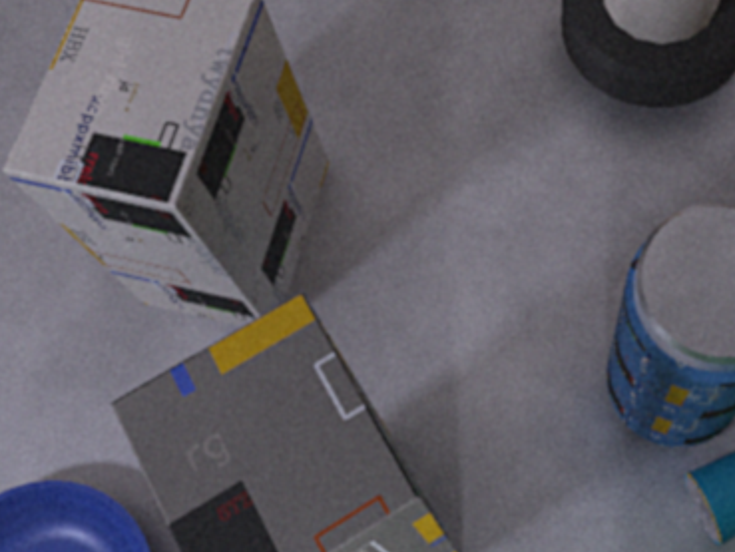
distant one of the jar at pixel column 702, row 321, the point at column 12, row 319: the point at column 12, row 319
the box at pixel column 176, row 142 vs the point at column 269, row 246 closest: the box at pixel column 176, row 142
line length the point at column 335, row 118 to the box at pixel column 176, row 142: 0.19 metres
